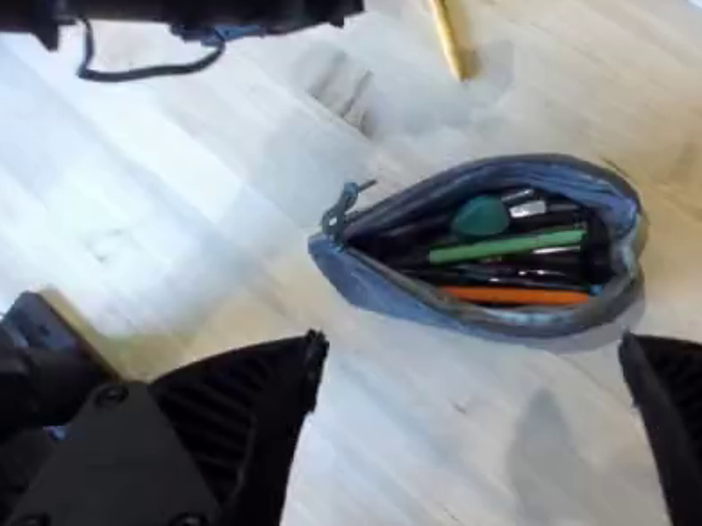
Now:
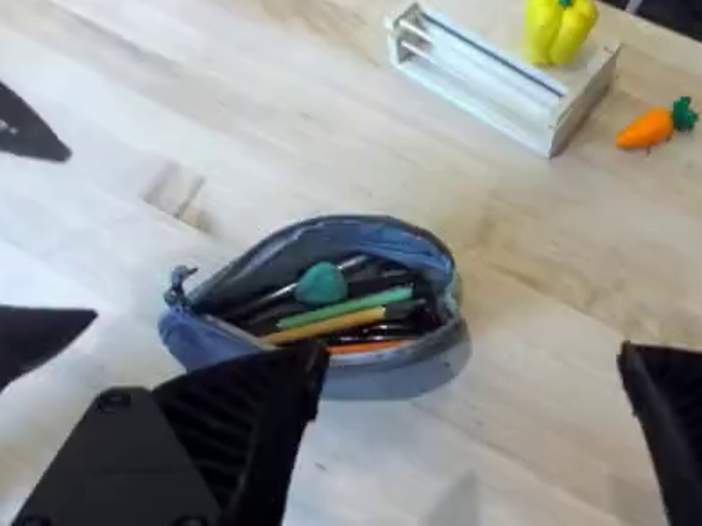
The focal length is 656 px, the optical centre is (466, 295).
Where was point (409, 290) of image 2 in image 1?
[580, 232]
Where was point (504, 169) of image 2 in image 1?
out of view
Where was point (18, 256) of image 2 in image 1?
[194, 146]
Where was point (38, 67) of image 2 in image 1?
out of view
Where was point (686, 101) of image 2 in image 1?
out of view
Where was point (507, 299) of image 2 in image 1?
[699, 252]
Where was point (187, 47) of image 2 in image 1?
out of view
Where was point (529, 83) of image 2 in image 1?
out of view
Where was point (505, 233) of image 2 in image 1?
out of view
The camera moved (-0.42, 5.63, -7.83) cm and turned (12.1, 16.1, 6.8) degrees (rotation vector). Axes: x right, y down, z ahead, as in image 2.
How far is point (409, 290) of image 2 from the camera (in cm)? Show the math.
Match in image 1: (580, 232)
Lens distortion: small
Corrected for the turn = (580, 232) rotated by (-12.1, -16.1, -6.8) degrees = (394, 370)
Disparity in y = 370 − 290 = 80 px
Pixels from centre = 370 − 295 = 75 px
Depth = (focal length × move down − pixels from centre × move ahead) ÷ disparity = (656 × 5.63 − 75 × (-7.83)) ÷ 80 = (3693.28 − (-587.25)) ÷ 80 = 4280.53 ÷ 80 = 53.5 cm
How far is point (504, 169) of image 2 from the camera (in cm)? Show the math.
Match in image 1: out of view, so can't triangulate
Depth ≈ 60.8 cm
